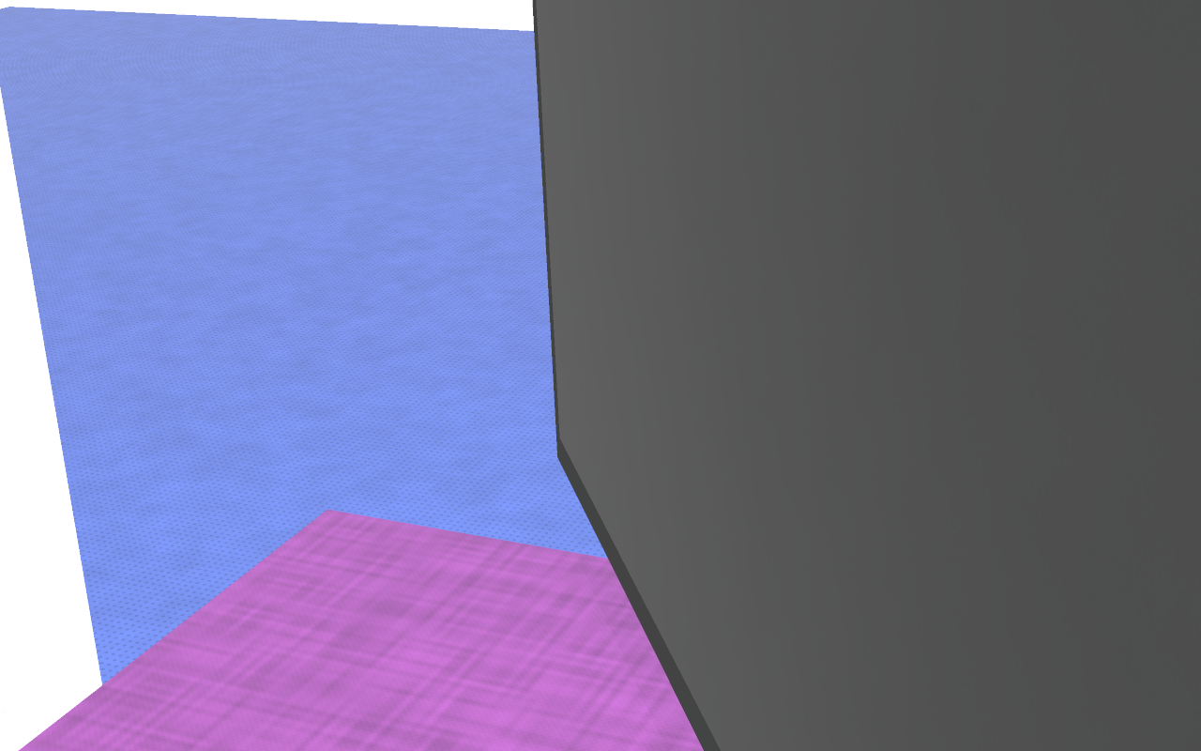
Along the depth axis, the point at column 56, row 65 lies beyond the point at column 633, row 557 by 457 centimetres.
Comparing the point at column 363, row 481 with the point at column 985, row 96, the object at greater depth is the point at column 363, row 481.
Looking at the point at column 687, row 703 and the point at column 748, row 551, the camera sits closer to the point at column 748, row 551.
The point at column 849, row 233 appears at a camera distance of 28 centimetres.
